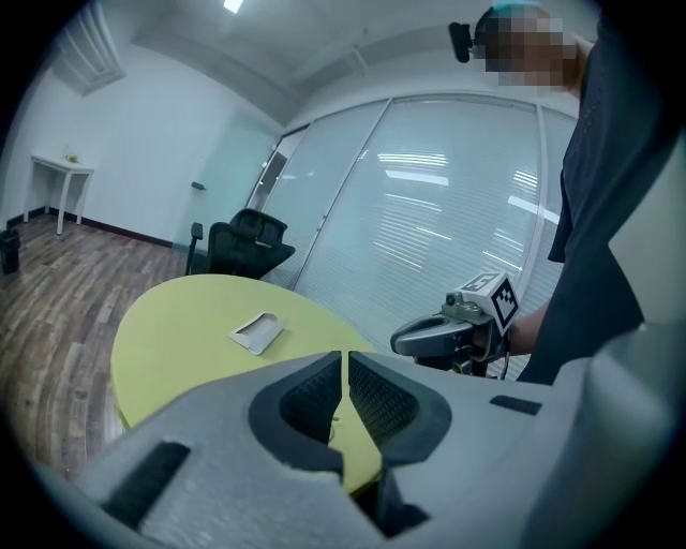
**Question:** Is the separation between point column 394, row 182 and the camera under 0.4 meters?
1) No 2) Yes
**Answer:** 1

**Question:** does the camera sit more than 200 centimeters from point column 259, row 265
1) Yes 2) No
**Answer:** 2

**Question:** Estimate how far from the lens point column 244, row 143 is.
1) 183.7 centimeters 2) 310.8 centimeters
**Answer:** 1

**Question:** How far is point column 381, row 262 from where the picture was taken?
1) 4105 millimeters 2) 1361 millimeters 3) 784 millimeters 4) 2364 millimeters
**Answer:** 3

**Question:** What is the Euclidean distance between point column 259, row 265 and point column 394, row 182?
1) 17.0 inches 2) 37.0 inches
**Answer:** 2

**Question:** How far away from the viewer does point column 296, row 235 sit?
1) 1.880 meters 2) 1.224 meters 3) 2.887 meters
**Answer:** 2

